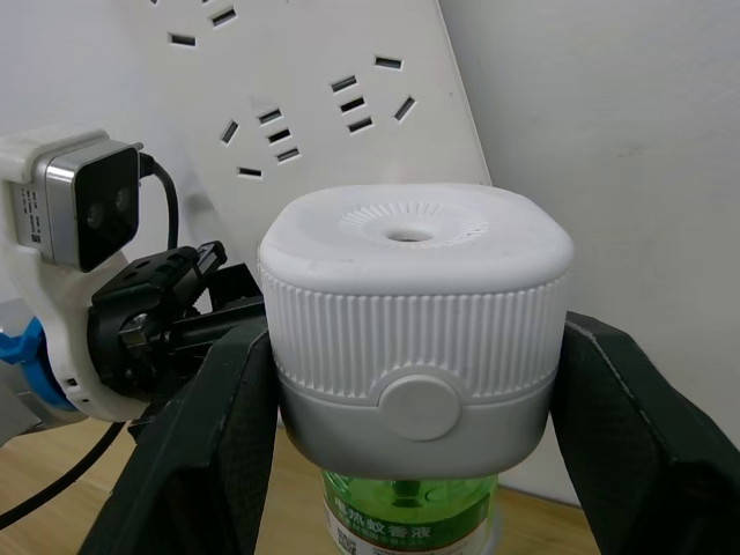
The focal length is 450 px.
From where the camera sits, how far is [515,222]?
0.083 meters

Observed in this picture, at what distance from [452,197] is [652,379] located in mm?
56

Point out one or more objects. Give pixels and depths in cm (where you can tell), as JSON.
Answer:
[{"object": "green liquid bottle", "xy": [405, 502]}, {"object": "mosquito repellent heater", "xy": [414, 312], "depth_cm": 6.7}]

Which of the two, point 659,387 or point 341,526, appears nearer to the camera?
point 659,387

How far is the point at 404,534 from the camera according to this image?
0.096 m

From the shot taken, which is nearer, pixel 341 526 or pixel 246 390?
pixel 246 390

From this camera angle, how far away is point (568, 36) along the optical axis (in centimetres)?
18.8

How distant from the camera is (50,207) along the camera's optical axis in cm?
12.7

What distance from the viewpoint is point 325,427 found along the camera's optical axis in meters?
0.078

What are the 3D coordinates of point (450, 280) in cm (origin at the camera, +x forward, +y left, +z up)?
(6.6, -1.2, 0.0)

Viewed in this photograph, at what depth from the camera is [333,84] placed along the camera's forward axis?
12.2 centimetres

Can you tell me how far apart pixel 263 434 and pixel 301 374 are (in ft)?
0.043

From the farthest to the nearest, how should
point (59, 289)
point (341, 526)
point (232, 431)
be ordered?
point (59, 289), point (341, 526), point (232, 431)

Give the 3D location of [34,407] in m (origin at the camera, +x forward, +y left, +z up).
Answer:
(0.170, 0.129, -0.049)

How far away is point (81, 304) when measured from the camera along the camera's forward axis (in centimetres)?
15.2

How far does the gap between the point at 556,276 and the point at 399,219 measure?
34 millimetres

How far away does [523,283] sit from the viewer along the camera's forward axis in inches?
2.65

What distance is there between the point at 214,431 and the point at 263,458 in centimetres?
2.1
